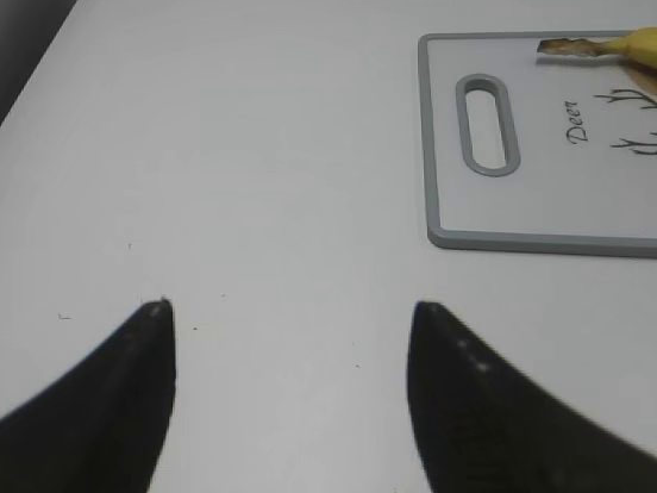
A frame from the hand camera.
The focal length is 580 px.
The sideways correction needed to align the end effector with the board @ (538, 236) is 166 mm right.
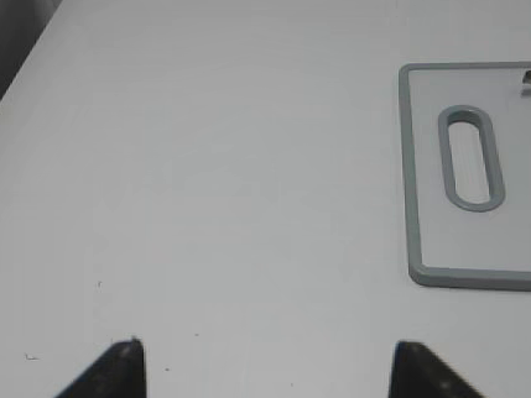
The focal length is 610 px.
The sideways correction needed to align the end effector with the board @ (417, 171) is 118 mm right.
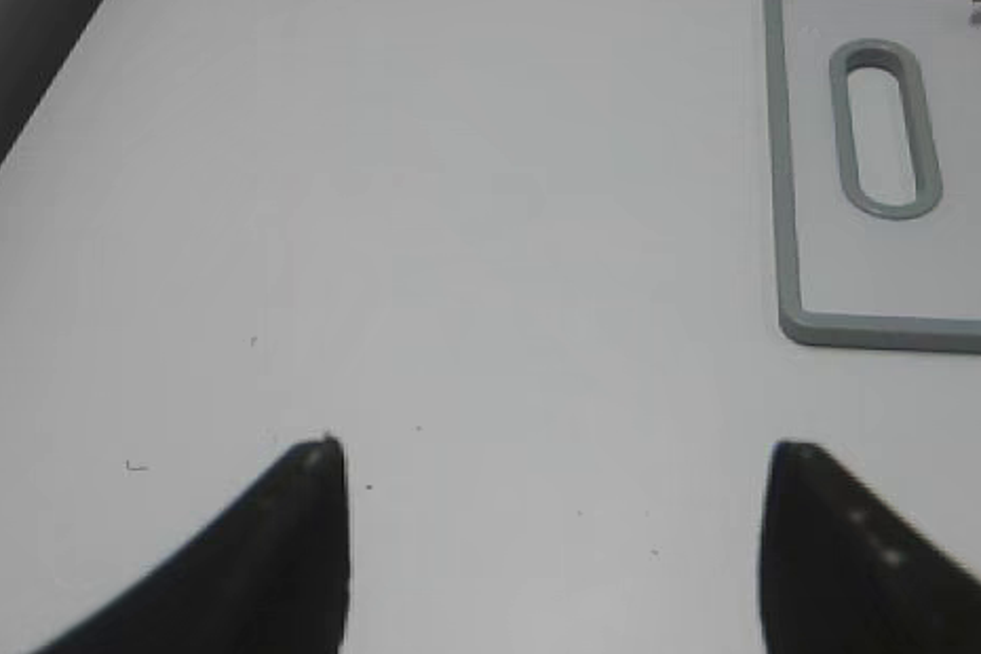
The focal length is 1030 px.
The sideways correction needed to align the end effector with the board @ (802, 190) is 111 mm right.
